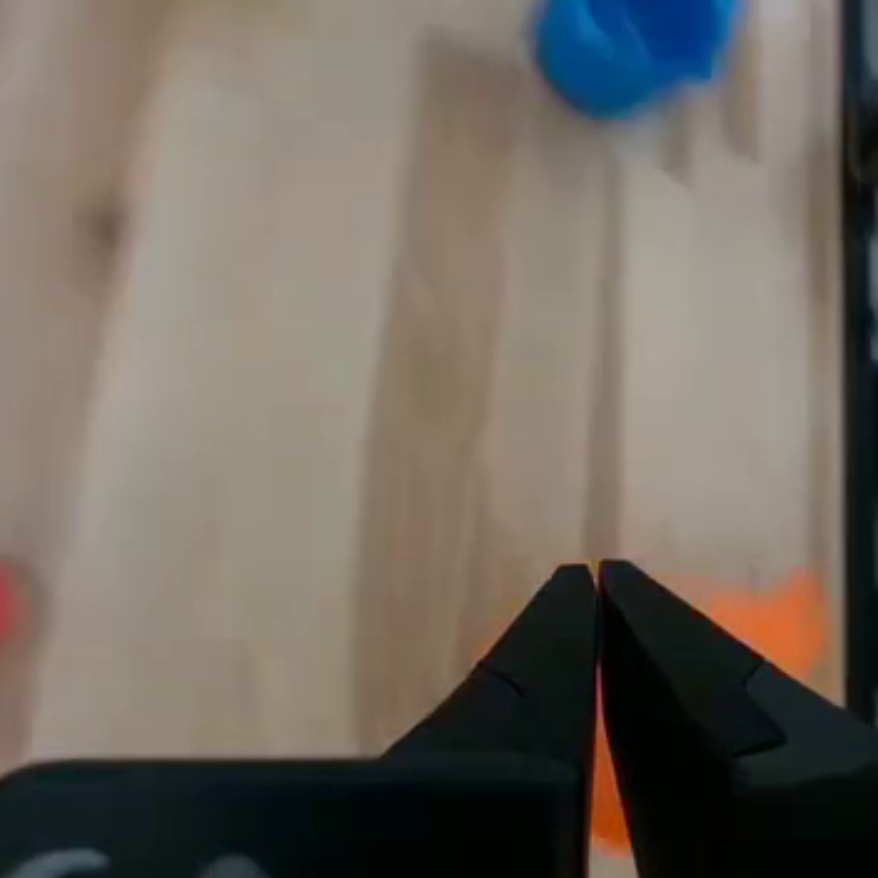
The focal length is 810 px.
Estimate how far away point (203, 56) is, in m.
0.287
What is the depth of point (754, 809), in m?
0.053
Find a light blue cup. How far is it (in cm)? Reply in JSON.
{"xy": [619, 48], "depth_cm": 32.1}
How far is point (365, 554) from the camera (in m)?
0.283
